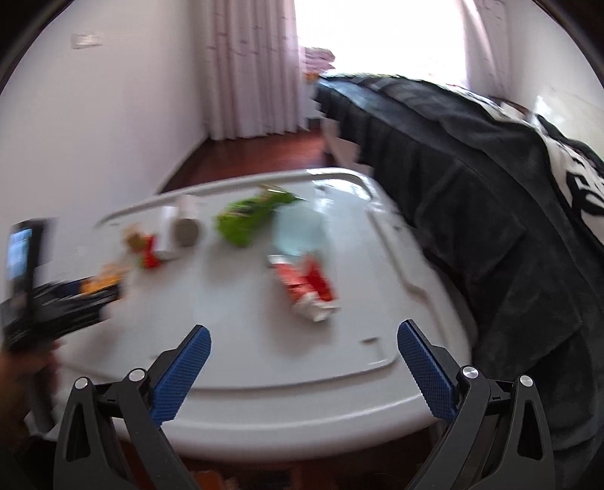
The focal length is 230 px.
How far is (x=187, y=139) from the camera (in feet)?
4.429

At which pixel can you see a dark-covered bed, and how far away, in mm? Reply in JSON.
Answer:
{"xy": [472, 181], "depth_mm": 204}

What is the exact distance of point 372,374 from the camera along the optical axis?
0.188 meters

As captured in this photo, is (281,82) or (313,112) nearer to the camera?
(281,82)

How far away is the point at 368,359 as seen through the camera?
19.8 centimetres

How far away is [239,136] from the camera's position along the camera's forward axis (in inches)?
68.66

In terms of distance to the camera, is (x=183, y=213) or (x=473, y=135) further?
(x=183, y=213)

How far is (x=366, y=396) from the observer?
0.174m

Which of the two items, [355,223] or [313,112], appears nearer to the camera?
[355,223]

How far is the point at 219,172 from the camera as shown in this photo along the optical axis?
1333 millimetres

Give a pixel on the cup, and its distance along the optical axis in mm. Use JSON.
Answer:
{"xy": [298, 234], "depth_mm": 273}

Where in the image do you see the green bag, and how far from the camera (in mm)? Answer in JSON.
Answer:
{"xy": [249, 219], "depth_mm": 307}

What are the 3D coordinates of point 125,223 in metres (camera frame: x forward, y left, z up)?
(0.379, 0.375, 0.081)

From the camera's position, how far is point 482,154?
0.195 metres

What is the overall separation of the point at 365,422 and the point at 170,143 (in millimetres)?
1548

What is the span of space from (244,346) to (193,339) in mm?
136

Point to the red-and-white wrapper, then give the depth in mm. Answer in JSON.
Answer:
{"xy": [306, 287], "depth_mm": 224}

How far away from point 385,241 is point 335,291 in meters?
0.107

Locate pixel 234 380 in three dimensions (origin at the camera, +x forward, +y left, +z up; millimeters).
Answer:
(188, 64, -110)

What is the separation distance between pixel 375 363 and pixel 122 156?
113.8 centimetres

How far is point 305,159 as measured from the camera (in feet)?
4.508
